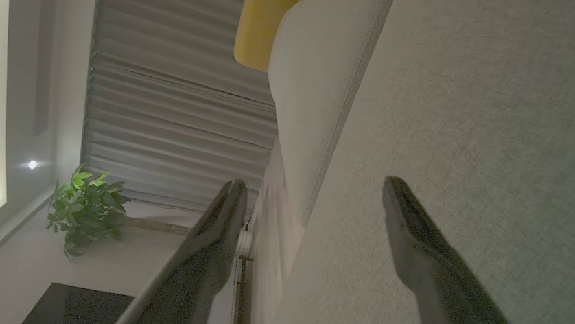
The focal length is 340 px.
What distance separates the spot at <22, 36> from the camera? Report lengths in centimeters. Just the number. 301.2
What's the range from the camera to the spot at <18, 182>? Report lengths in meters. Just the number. 3.494
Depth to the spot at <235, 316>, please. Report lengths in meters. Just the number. 2.665
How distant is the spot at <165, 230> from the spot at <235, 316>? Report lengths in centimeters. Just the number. 139.0
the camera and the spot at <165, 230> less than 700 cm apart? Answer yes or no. Yes
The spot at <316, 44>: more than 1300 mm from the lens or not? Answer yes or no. No
